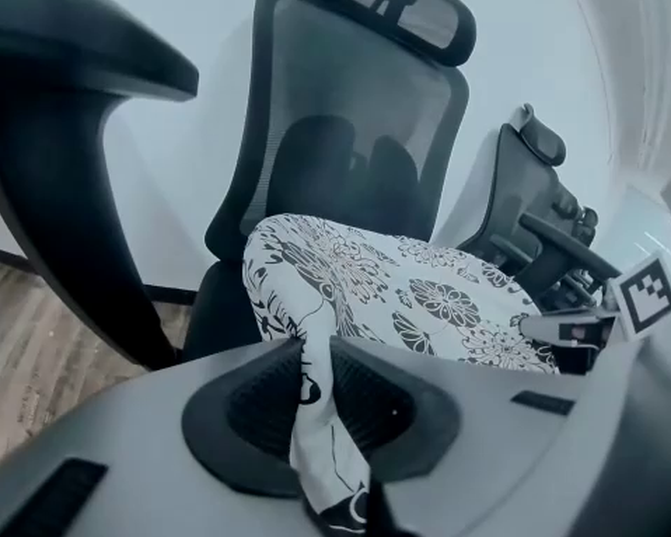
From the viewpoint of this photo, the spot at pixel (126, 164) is 33 cm away.
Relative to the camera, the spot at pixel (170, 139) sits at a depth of 34 cm.
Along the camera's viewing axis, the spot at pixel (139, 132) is 30 cm out.
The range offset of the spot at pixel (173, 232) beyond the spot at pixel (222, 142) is 10 cm.
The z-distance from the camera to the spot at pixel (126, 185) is 37 cm.
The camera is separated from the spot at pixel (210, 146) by 39 cm.
